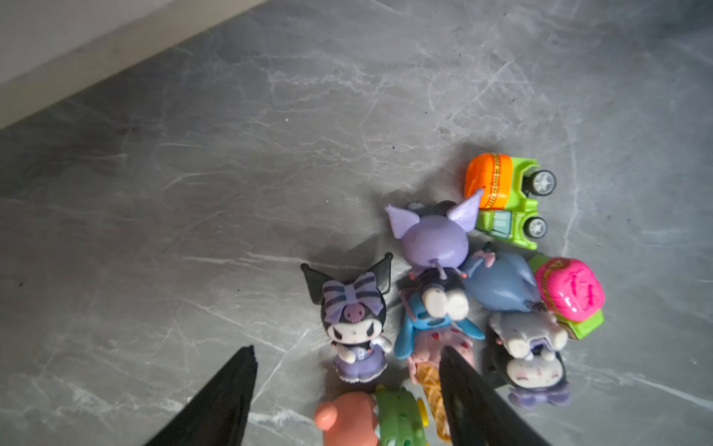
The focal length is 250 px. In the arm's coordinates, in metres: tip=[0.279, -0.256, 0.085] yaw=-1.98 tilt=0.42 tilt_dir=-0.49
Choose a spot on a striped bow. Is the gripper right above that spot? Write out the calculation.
Striped bow: at (351, 295)
Where the gripper would land: (342, 318)
Offset right in the picture: about 0.005 m
Offset up in the picture: about 0.010 m
Picture right, in the arm's axes = (cos(yaw), sin(yaw)) = (cos(-1.98), sin(-1.98)) = (-0.398, -0.917)
Picture up, in the arm's axes = (-sin(yaw), cos(yaw)) = (0.917, -0.398)
Move = offset right * picture right + offset up * picture up = 0.005 * (-0.398, -0.917) + 0.010 * (0.917, -0.398) = (0.007, -0.009) m
Target = tip + move = (0.279, -0.256) + (0.007, -0.009) = (0.286, -0.265) m
Distance to move = sqrt(0.007^2 + (-0.009)^2) = 0.011 m
Lined up (within 0.02 m)? 0.011 < 0.02, so yes
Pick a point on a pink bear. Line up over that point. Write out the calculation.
Pink bear: at (344, 421)
Where the gripper would land: (342, 318)
Offset right in the picture: about 0.002 m
Offset up in the picture: about -0.059 m
Picture right, in the arm's axes = (cos(yaw), sin(yaw)) = (cos(-1.98), sin(-1.98)) = (-0.398, -0.917)
Picture up, in the arm's axes = (-sin(yaw), cos(yaw)) = (0.917, -0.398)
Move = offset right * picture right + offset up * picture up = 0.002 * (-0.398, -0.917) + (-0.059) * (0.917, -0.398) = (-0.055, 0.022) m
Target = tip + move = (0.279, -0.256) + (-0.055, 0.022) = (0.224, -0.234) m
Distance to move = sqrt((-0.055)^2 + 0.022^2) = 0.059 m
Lined up before the move (within 0.02 m)? 0.059 >= 0.02, so no
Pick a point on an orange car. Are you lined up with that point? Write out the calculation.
Orange car: at (502, 196)
Where the gripper would land: (342, 318)
Offset right in the picture: about 0.089 m
Offset up in the picture: about 0.059 m
Picture right, in the arm's axes = (cos(yaw), sin(yaw)) = (cos(-1.98), sin(-1.98)) = (-0.398, -0.917)
Picture up, in the arm's axes = (-sin(yaw), cos(yaw)) = (0.917, -0.398)
Move = offset right * picture right + offset up * picture up = 0.089 * (-0.398, -0.917) + 0.059 * (0.917, -0.398) = (0.019, -0.105) m
Target = tip + move = (0.279, -0.256) + (0.019, -0.105) = (0.298, -0.361) m
Distance to move = sqrt(0.019^2 + (-0.105)^2) = 0.107 m
Lined up (within 0.02 m)? 0.107 >= 0.02, so no
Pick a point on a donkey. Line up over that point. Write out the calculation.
Donkey: at (497, 285)
Where the gripper would land: (342, 318)
Offset right in the picture: about 0.085 m
Offset up in the picture: about 0.014 m
Picture right, in the arm's axes = (cos(yaw), sin(yaw)) = (cos(-1.98), sin(-1.98)) = (-0.398, -0.917)
Picture up, in the arm's axes = (-sin(yaw), cos(yaw)) = (0.917, -0.398)
Move = offset right * picture right + offset up * picture up = 0.085 * (-0.398, -0.917) + 0.014 * (0.917, -0.398) = (-0.021, -0.084) m
Target = tip + move = (0.279, -0.256) + (-0.021, -0.084) = (0.258, -0.340) m
Distance to move = sqrt((-0.021)^2 + (-0.084)^2) = 0.087 m
Lined up before the move (within 0.02 m)? 0.087 >= 0.02, so no
